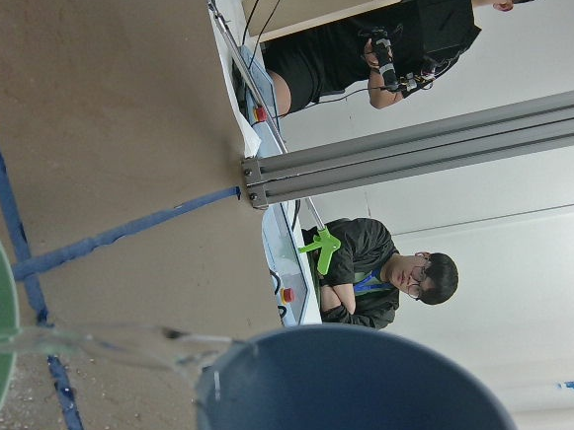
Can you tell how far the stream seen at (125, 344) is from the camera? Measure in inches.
Close to 12.1in.
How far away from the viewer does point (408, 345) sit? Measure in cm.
Estimated at 18.5cm.
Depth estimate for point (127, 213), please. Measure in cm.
That's 34.4cm.
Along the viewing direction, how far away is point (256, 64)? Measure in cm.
Close to 108.5cm.
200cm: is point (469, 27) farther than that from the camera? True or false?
False.
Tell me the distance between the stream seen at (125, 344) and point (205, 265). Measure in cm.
Best guess: 15.1cm.
